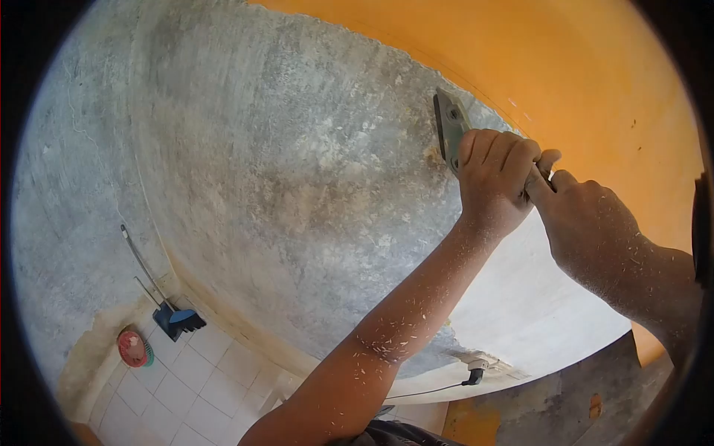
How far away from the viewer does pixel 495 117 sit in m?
0.204

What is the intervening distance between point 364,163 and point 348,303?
0.350m

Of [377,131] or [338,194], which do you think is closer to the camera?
[377,131]

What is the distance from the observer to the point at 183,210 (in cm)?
62.3

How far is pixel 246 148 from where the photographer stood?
1.177ft

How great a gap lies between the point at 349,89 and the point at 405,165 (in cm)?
12.2

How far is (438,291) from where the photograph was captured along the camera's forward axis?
0.778ft

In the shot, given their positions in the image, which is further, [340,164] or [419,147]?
[340,164]

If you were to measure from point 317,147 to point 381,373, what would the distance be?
12.37 inches

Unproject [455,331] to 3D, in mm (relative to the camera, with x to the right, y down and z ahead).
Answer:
(218, 232, 458)

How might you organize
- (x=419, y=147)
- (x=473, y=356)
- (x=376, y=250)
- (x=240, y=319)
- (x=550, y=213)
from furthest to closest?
1. (x=240, y=319)
2. (x=473, y=356)
3. (x=376, y=250)
4. (x=419, y=147)
5. (x=550, y=213)

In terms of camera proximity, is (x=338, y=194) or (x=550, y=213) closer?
(x=550, y=213)

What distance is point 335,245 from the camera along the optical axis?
0.424m

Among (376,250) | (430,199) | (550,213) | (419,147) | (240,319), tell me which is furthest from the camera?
(240,319)

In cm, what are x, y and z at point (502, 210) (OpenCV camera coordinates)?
(12.7, -1.8, 17.6)

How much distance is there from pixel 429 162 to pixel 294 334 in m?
0.848

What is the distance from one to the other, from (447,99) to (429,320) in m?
0.241

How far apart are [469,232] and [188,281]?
1600mm

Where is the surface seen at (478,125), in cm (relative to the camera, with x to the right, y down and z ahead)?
(13.5, -12.0, 21.8)

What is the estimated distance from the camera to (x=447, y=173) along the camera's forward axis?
10.61 inches

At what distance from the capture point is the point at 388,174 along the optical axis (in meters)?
0.302

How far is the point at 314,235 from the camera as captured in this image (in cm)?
42.7

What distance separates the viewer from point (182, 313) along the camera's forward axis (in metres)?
1.335
